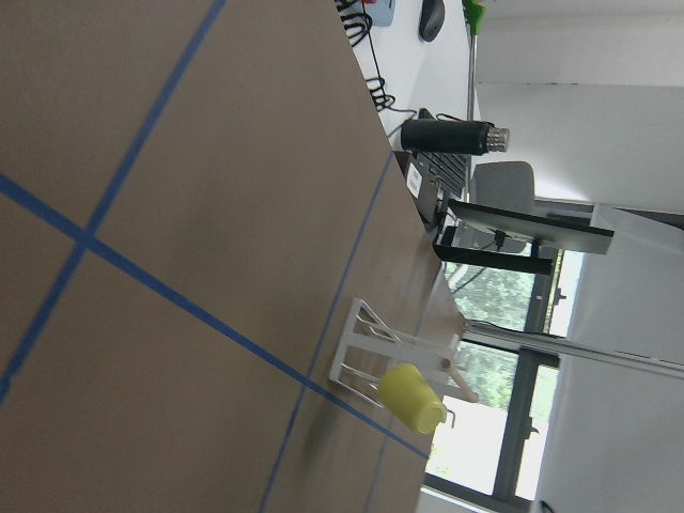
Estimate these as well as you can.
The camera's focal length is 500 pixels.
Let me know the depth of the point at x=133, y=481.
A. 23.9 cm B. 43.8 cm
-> B
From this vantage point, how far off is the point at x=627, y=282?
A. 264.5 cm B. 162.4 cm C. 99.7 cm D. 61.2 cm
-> A
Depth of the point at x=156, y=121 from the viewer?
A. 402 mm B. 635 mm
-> A
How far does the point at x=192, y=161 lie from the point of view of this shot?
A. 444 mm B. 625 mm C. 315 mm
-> A
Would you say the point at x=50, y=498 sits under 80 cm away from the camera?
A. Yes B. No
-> A
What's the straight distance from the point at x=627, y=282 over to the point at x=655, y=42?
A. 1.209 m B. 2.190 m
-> A
